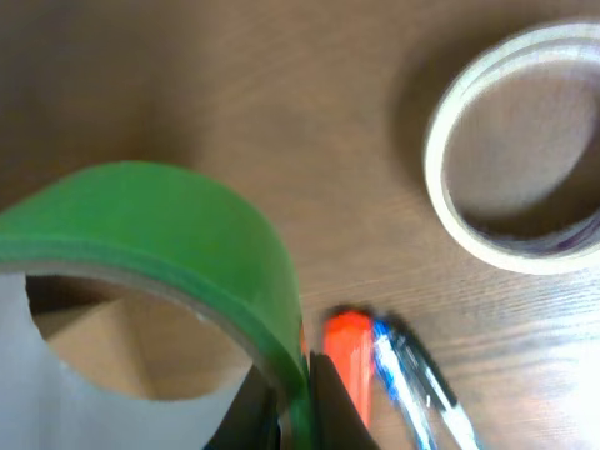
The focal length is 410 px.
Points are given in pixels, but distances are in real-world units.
what is distance between the spot at pixel (311, 233) and the spot at pixel (246, 128)
Roughly is fine.
Answer: 6 cm.
Work out whether the spot at pixel (160, 376) or the spot at pixel (311, 233) is the more distant one.
Answer: The spot at pixel (160, 376).
Tell me: the spot at pixel (246, 128) or the spot at pixel (268, 409), which is nearer the camera?
Answer: The spot at pixel (268, 409).
I need to know which is nearer the camera, the spot at pixel (411, 114) or the spot at pixel (309, 274).
Answer: The spot at pixel (411, 114).
Judge whether the spot at pixel (561, 121) lies more than 40 cm away from the camera. Reply YES or NO.
Answer: NO.
